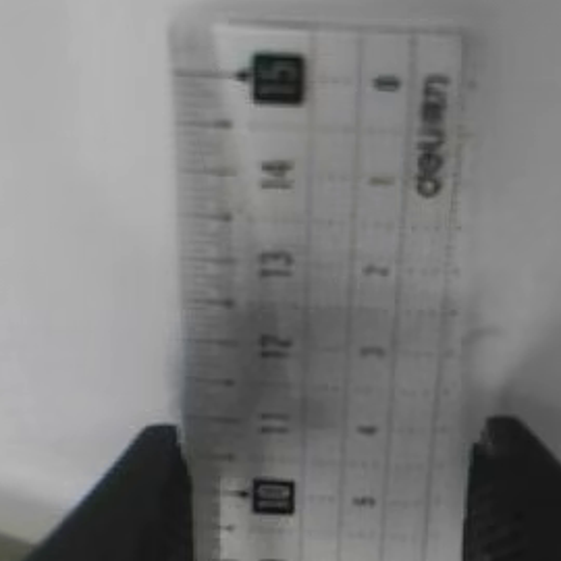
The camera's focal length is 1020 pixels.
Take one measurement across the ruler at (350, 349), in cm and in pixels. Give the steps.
Real size ≈ 3.1 cm
Edge pixels: (184, 349), (458, 350)
Apparent size = √((458 - 184)² + (350 - 349)²) = 274 px
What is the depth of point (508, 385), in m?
0.116
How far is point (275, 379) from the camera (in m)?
0.116
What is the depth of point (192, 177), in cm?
10.3
